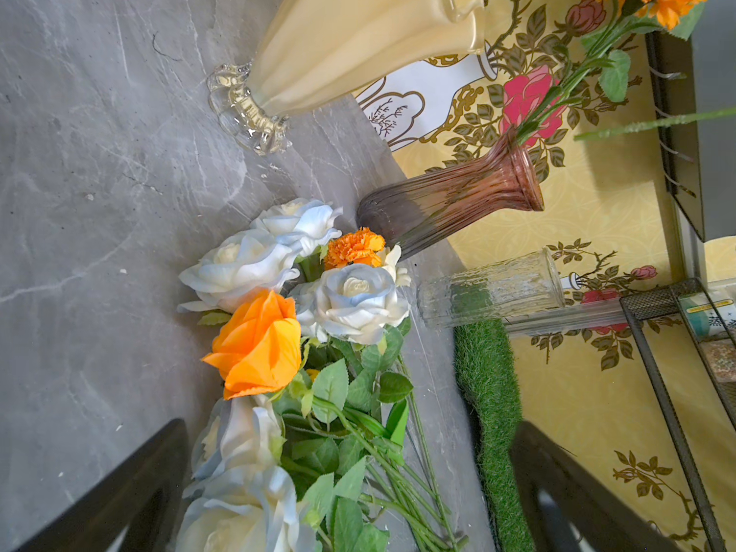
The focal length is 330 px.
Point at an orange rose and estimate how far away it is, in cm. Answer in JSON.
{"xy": [255, 358], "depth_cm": 19.5}
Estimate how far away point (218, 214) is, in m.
0.291
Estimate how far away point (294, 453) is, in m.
0.250
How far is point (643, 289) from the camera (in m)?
0.768
